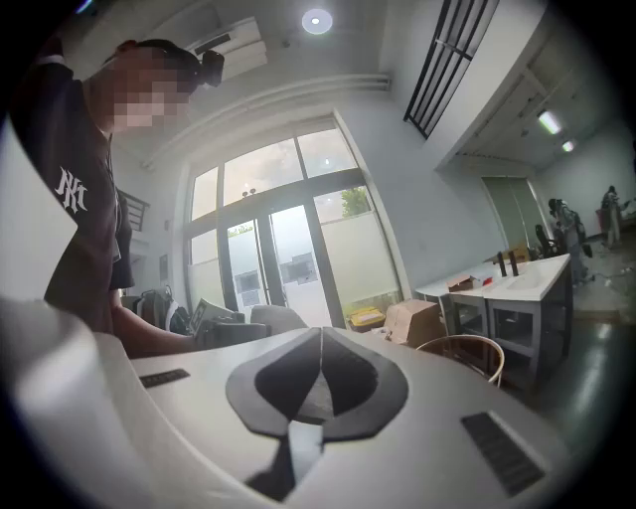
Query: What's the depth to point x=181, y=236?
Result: 2.35 m
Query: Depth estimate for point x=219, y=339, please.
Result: 0.20 m
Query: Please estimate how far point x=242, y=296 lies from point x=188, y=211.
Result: 2.26 m
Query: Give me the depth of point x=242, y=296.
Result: 2.20 m
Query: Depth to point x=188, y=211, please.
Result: 2.52 m
